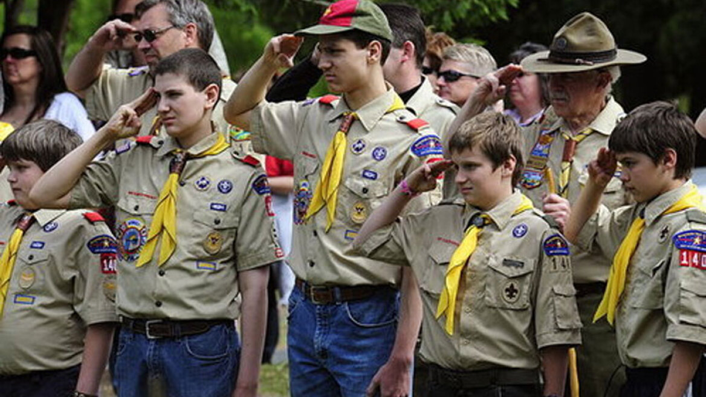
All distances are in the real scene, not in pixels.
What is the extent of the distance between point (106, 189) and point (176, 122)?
0.51 m

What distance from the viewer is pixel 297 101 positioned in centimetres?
1313

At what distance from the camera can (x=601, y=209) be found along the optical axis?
10.8 meters

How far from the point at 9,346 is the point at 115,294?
542 mm

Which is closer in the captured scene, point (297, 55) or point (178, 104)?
point (178, 104)

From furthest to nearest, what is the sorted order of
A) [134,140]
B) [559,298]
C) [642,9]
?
[642,9], [134,140], [559,298]

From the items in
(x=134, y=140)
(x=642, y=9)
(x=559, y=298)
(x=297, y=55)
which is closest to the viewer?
(x=559, y=298)

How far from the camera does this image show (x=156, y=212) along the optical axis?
1128 cm

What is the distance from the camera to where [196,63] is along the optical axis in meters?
11.6

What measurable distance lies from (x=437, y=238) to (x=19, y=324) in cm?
227

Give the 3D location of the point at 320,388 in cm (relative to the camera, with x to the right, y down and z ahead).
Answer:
(-13, 79, 1120)

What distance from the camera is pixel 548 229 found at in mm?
10195

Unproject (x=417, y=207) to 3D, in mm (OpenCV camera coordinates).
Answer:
(267, 39, 11164)

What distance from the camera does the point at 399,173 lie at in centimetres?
1109

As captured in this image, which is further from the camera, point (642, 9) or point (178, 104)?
point (642, 9)

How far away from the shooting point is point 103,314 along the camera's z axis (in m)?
11.8

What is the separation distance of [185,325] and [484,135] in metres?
1.71

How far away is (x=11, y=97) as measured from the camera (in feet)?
50.9

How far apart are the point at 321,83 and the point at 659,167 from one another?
47.6ft

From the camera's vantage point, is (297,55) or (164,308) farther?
(297,55)

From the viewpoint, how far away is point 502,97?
11594mm

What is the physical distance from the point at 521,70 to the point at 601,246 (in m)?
0.84

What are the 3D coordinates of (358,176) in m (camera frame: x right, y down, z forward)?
(0.02, -0.09, 11.07)
